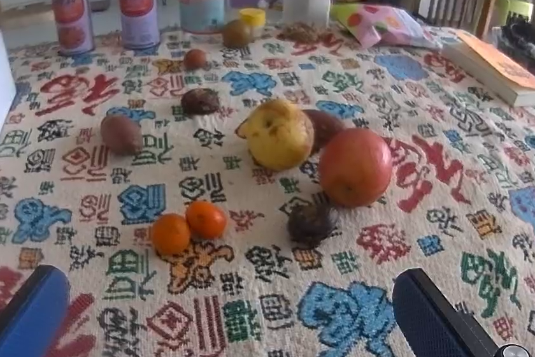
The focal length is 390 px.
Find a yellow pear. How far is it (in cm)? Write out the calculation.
Position in the image: (277, 131)
Edge pixels: (258, 106), (300, 164)
Span in the image = sqrt((300 - 258)^2 + (164 - 106)^2) = 72 px
Physical span: about 6.7 cm
Distance = focal length * physical span / span in the image = 390 * 6.7 / 72 = 36.3 cm
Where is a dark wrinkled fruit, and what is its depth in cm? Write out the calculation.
Position in the image: (313, 223)
Edge pixels: (288, 225), (337, 225)
Span in the image = 337 - 288 = 49 px
Physical span: about 3.9 cm
Distance = focal length * physical span / span in the image = 390 * 3.9 / 49 = 31.0 cm
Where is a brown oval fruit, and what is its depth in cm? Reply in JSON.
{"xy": [121, 134], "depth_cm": 38.1}
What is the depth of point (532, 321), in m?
0.229
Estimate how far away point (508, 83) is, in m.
0.509
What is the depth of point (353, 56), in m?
0.617
